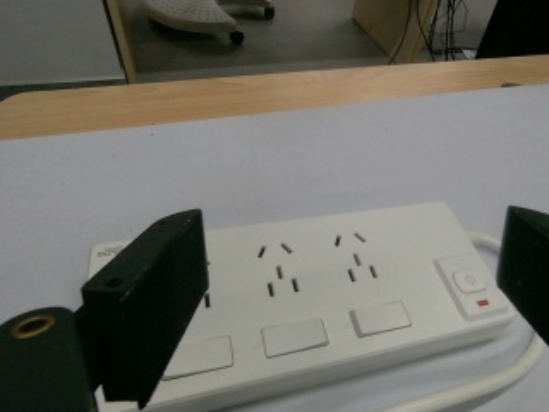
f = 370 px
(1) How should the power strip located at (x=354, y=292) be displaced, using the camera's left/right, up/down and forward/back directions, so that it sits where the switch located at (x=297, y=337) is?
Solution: Left 2.9 cm, down 1.6 cm, back 2.1 cm.
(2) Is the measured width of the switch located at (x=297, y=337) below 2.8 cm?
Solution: Yes.
